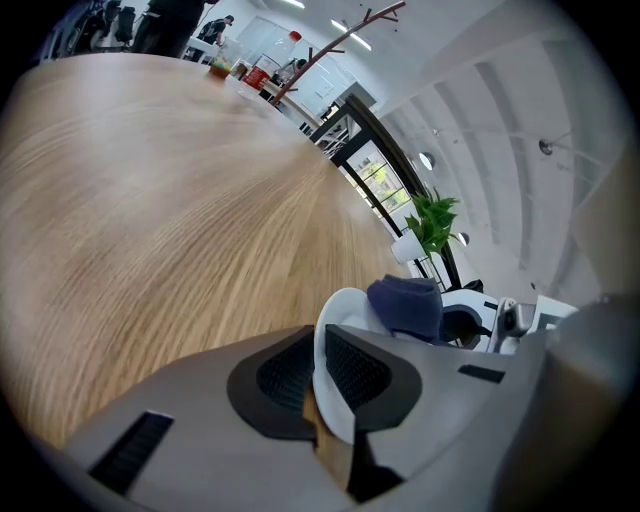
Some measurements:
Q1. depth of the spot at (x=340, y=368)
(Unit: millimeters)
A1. I'd estimate 84 mm.

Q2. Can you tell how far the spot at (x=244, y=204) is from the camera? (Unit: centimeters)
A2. That's 12.0 cm.

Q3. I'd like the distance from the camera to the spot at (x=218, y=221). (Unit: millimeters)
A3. That's 95 mm.

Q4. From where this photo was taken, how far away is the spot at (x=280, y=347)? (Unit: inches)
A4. It's 2.9 in away.

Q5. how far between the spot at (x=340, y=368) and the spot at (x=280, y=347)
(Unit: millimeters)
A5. That's roughly 43 mm.

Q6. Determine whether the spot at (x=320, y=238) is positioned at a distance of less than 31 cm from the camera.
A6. Yes.

